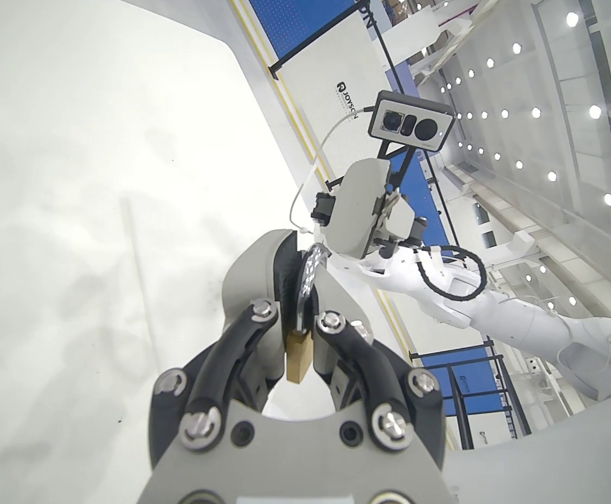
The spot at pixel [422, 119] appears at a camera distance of 0.2m.
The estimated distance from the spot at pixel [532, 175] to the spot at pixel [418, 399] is 7.0m.
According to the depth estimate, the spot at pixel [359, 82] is 2.7m from the camera.
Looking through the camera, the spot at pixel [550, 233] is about 4.9m away.
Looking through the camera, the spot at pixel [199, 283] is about 0.3m away.
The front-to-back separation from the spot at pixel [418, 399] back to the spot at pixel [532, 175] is 5.0m.
